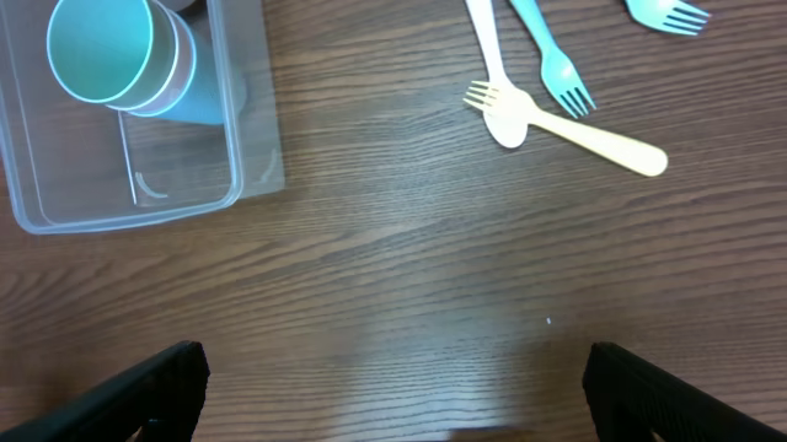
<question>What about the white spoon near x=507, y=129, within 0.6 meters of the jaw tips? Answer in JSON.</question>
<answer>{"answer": true}</answer>
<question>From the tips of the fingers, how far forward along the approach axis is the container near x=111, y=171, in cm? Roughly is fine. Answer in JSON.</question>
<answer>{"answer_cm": 30}</answer>
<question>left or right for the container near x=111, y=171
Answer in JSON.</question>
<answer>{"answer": "left"}</answer>
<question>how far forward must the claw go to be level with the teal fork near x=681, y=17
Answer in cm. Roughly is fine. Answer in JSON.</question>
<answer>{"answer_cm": 25}</answer>
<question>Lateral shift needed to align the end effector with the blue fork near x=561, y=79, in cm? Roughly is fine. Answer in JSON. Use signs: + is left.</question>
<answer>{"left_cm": -13}</answer>
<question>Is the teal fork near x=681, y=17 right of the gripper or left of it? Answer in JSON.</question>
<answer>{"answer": "right"}</answer>
